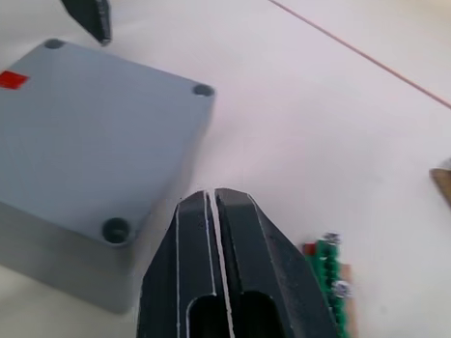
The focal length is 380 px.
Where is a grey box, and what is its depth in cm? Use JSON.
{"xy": [58, 169], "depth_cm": 10.3}
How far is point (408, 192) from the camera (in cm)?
18.8
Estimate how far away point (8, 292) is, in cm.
12.1
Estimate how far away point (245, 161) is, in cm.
17.9
